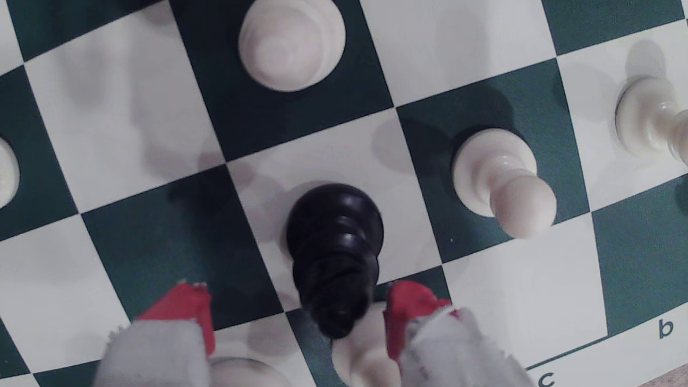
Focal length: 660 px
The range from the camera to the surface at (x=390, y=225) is 0.14m.
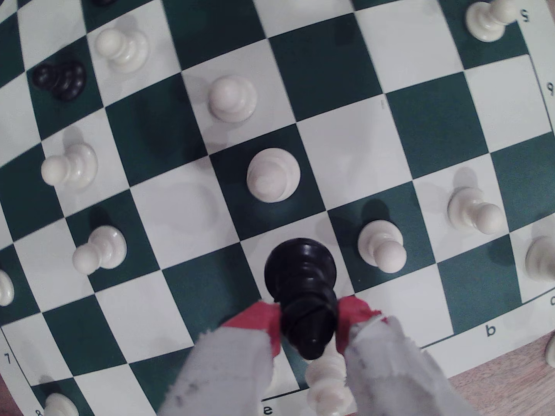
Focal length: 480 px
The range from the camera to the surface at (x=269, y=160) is 0.18m.
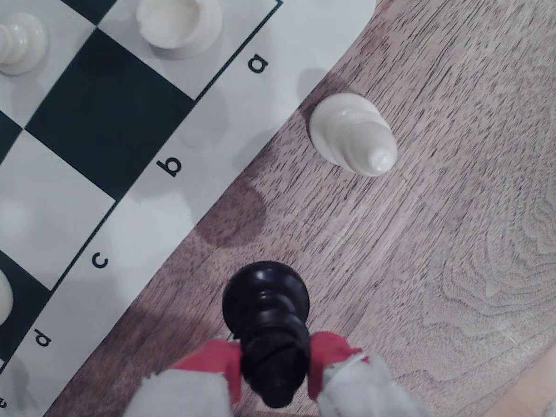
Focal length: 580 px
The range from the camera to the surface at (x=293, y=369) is 0.11m.
